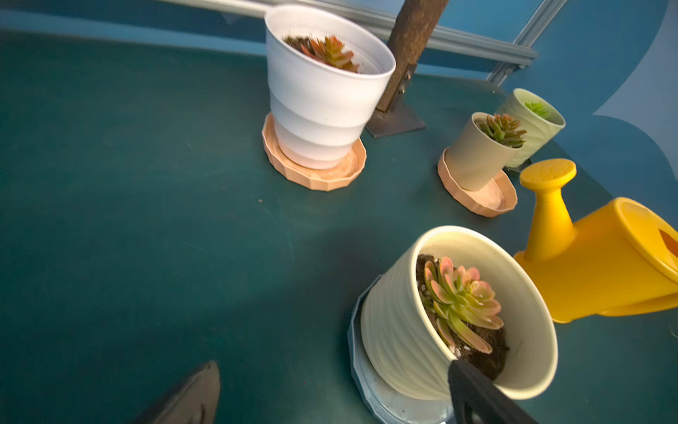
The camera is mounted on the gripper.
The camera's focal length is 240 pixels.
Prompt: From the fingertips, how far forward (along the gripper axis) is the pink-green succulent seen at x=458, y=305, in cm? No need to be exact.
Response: 6 centimetres

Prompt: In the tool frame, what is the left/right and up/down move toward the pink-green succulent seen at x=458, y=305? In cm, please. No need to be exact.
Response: 8 centimetres to the right, 3 centimetres down

